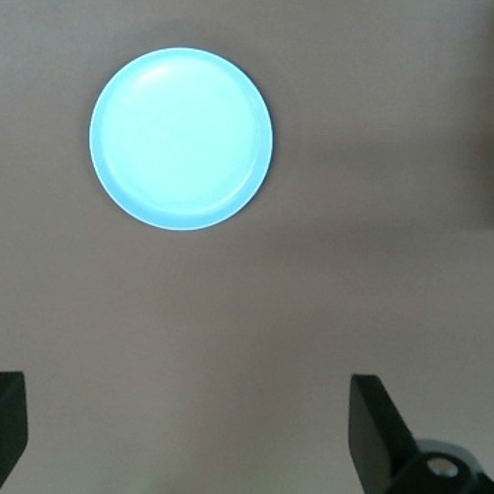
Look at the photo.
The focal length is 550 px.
To center the gripper on the blue plate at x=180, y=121, go left or right? -> The blue plate? left.
Depth estimate for the blue plate, please. -> I'd say 56.9 centimetres.
